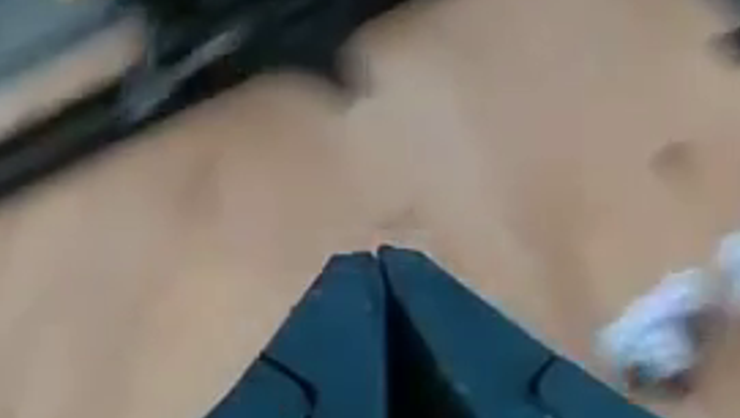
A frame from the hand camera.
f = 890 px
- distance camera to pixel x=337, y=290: 0.094 m.
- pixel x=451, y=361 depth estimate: 0.078 m.
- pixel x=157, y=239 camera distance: 0.682 m.
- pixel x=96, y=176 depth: 0.761 m.
